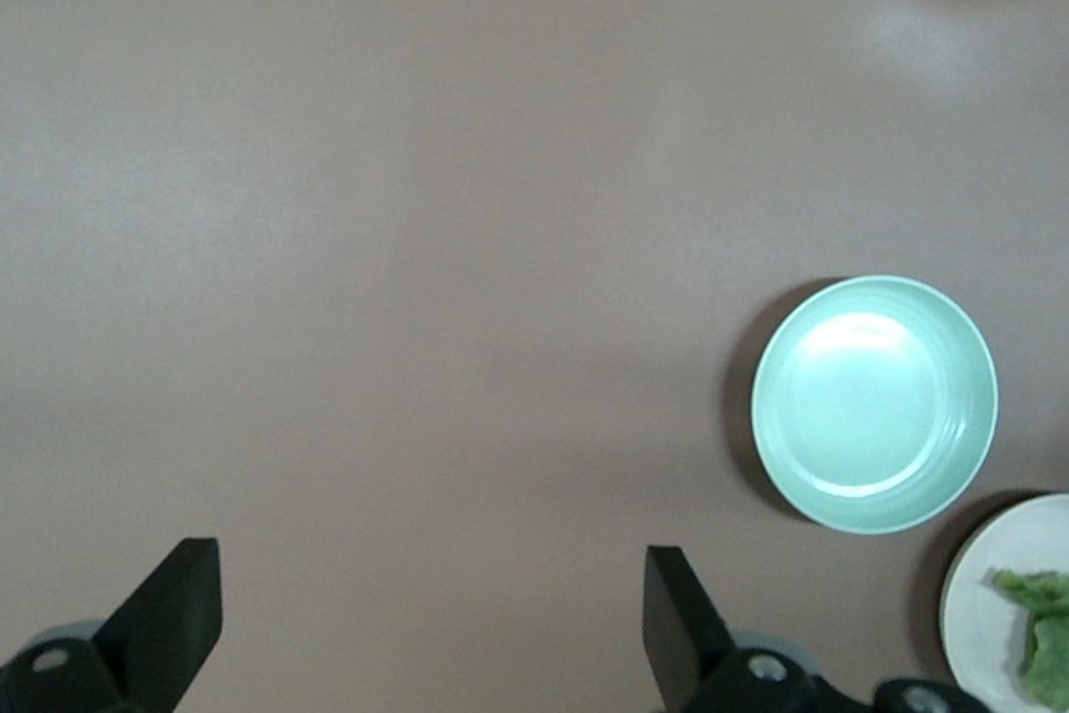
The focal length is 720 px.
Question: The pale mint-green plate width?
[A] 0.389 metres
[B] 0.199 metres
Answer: [B]

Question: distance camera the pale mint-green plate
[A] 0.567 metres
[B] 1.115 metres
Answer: [A]

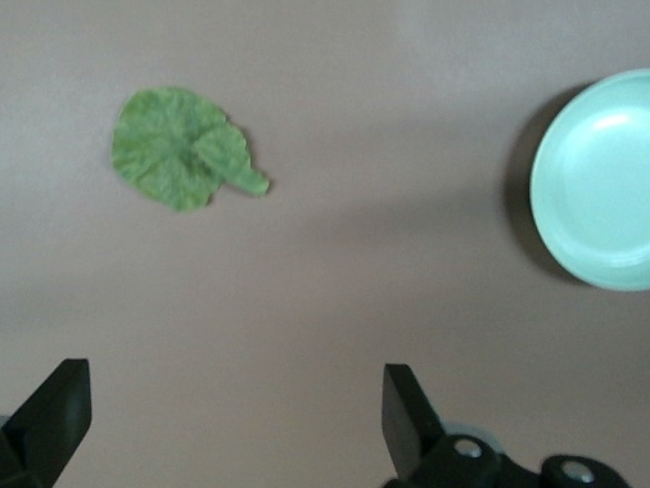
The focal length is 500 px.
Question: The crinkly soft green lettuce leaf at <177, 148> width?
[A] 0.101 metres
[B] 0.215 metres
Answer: [A]

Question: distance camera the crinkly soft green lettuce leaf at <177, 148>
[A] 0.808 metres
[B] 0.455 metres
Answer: [B]

